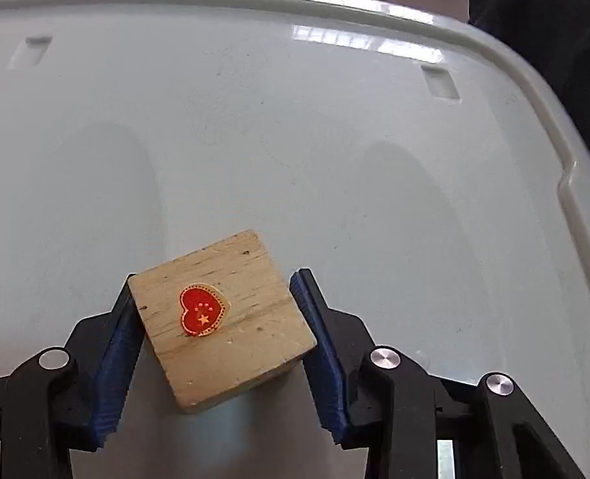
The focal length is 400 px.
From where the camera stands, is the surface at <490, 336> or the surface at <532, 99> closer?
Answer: the surface at <490, 336>
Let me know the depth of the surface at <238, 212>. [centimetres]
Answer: roughly 14.5 centimeters
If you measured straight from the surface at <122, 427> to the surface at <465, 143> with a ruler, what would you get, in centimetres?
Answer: roughly 19.4 centimeters
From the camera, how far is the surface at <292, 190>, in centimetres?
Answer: roughly 15.5 centimeters
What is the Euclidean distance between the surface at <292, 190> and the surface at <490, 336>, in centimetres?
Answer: roughly 9.8 centimeters
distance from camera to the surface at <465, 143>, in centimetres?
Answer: roughly 19.1 centimeters
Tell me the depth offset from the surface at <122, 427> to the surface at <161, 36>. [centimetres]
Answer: roughly 8.4 centimeters
